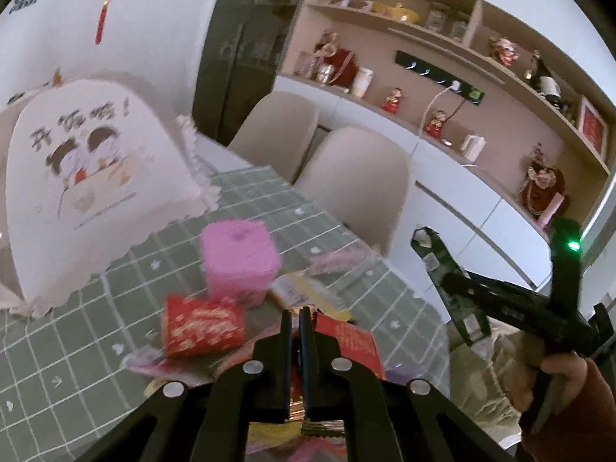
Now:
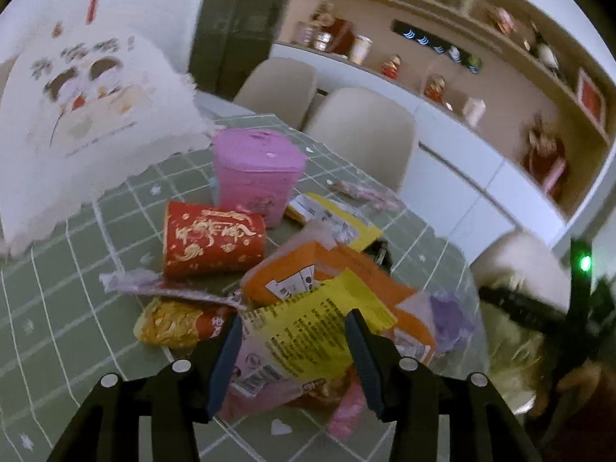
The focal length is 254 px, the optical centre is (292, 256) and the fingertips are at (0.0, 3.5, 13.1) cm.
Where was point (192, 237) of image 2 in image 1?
[185, 335]
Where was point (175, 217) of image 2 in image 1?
[171, 318]
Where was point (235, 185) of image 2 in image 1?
[220, 283]
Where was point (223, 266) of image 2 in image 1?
[210, 352]
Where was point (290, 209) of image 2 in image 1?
[271, 291]
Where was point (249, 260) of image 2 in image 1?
[232, 347]
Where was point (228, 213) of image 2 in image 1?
[214, 311]
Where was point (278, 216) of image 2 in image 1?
[260, 299]
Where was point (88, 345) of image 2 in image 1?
[110, 400]
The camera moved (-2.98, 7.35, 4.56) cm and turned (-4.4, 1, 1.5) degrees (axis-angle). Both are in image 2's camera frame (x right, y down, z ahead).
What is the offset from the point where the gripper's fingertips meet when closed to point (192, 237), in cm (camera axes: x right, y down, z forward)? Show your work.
In image 1: (185, 335)
Lens distortion: too large to triangulate
Depth by eye ≈ 17.6 cm
Right of the camera ≈ -7.3 cm
Down from the camera ≈ -1.4 cm
From the fingertips = (right, down, depth) - fingertips = (-7.3, -1.4, 17.6) - (0.0, 3.5, 13.1) = (-7.3, -4.9, 4.5) cm
Between the fingers? no
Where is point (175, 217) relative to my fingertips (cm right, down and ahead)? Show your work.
In image 1: (171, 318)
Lens distortion: too large to triangulate
Depth by eye ≈ 17.2 cm
Right of the camera ≈ -8.7 cm
Down from the camera ≈ -2.9 cm
From the fingertips = (right, down, depth) - fingertips = (-8.7, -2.9, 17.2) - (0.0, 3.5, 13.1) = (-8.7, -6.4, 4.1) cm
Between the fingers? no
